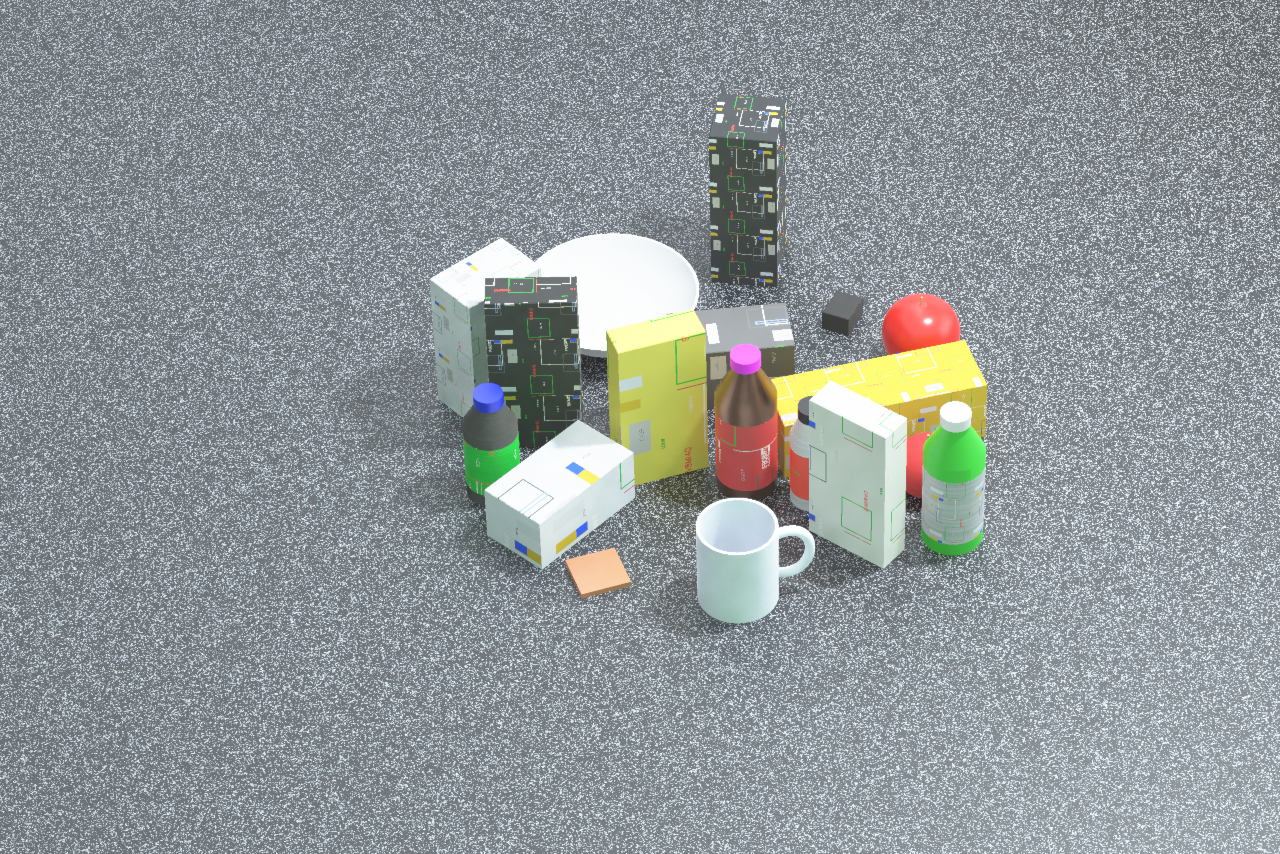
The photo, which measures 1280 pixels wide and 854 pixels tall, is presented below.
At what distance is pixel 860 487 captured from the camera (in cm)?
438.2

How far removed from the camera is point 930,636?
436.3cm

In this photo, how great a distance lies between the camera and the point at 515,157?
16.128 ft

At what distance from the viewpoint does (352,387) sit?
4.648m

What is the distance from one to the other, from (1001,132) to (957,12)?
218 millimetres

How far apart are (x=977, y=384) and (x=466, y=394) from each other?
0.515 meters

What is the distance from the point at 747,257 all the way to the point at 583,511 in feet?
1.349

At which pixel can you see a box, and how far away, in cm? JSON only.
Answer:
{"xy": [659, 394], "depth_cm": 445.7}

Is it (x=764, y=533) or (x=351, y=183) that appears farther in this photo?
(x=351, y=183)

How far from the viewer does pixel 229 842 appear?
13.742 feet

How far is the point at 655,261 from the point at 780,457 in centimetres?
31.6

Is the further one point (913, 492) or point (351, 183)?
point (351, 183)

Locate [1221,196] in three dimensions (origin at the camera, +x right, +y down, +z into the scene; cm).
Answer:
(62.1, -24.6, 483.8)

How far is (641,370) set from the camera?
14.528 feet

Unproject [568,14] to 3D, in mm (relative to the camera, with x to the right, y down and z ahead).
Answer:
(-80, -464, 5101)

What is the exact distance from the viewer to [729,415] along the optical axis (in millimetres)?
4435

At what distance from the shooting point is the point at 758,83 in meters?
5.000
